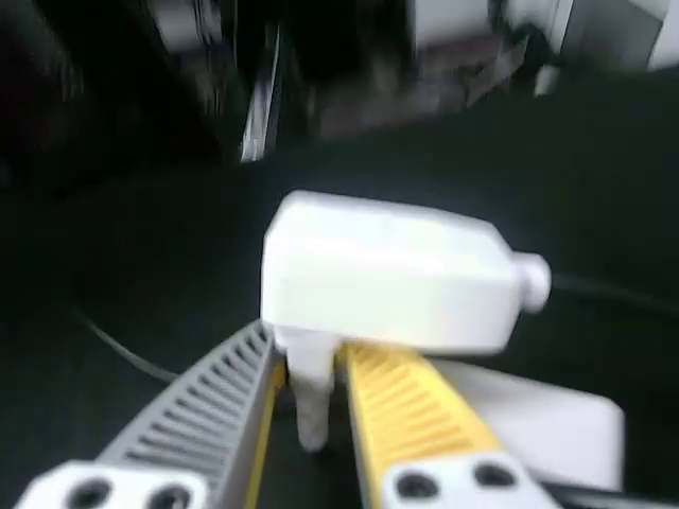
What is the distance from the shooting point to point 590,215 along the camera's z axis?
0.132 m

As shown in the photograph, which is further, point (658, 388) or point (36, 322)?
point (36, 322)

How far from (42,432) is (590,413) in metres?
0.129

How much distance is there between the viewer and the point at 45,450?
12.4 centimetres

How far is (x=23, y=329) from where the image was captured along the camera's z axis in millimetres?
146

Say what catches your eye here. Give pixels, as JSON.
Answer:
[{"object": "thin black cord", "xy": [615, 292]}]

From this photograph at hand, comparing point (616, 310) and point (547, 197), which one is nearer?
point (616, 310)

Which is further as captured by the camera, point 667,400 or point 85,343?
point 85,343

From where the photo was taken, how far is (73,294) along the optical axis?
5.77 inches

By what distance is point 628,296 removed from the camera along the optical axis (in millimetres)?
116

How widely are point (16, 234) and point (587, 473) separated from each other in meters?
0.181

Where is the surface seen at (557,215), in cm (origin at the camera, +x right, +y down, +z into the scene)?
(6.3, -0.9, 13.4)

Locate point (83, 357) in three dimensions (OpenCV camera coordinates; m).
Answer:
(-0.069, 0.031, 0.137)

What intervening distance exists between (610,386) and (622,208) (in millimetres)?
52

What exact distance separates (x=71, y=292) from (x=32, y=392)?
0.099 feet

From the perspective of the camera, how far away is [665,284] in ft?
0.382

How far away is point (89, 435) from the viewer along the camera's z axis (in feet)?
0.407

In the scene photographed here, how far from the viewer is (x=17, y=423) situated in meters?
0.129
